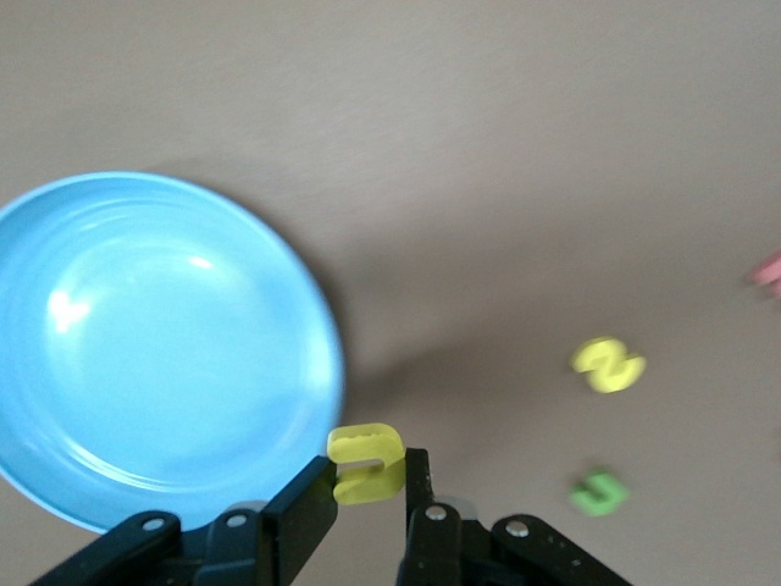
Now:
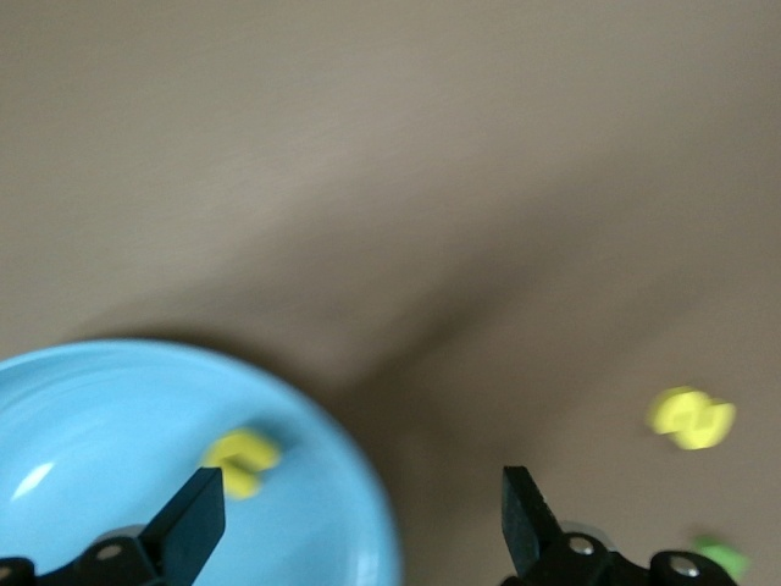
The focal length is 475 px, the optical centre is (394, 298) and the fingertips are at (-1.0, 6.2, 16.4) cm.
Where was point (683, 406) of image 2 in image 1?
[602, 351]
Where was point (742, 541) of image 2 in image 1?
[627, 475]
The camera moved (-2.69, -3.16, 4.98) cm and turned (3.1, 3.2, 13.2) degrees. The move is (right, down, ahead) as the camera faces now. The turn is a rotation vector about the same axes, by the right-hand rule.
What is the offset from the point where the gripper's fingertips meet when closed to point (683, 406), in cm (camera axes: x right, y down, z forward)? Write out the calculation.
In image 1: (602, 351)
Lens distortion: small
Without the rotation = (602, 351) rotated by (-3.1, -3.2, -13.2) degrees = (582, 330)
Shift in x = 582 - 683 = -101 px
Pixels from centre = 582 - 394 = 188 px
Depth = (focal length × move right - pixels from centre × move ahead) / shift = (475 × (-2.69) - 188 × 4.98) / (-101) = (-1277.75 - 936.24) / (-101) = -2213.99 / (-101) = 21.9 cm
Right of the camera ≈ 13.5 cm
Down from the camera ≈ 5.1 cm
From the fingertips = (right, down, depth) - fingertips = (13.5, 5.1, 21.9) - (-1.0, 6.2, 16.4) = (14.5, -1.1, 5.5) cm
Between the fingers? no
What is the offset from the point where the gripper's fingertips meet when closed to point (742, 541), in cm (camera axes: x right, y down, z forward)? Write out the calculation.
In image 1: (627, 475)
Lens distortion: small
Without the rotation = (627, 475) rotated by (-3.1, -3.2, -13.2) degrees = (635, 444)
Shift in x = 635 - 742 = -107 px
Pixels from centre = 635 - 394 = 241 px
Depth = (focal length × move right - pixels from centre × move ahead) / shift = (475 × (-2.69) - 241 × 4.98) / (-107) = (-1277.75 - 1200.18) / (-107) = -2477.93 / (-107) = 23.2 cm
Right of the camera ≈ 17.2 cm
Down from the camera ≈ 12.0 cm
From the fingertips = (right, down, depth) - fingertips = (17.2, 12.0, 23.2) - (-1.0, 6.2, 16.4) = (18.2, 5.8, 6.8) cm
Between the fingers? no
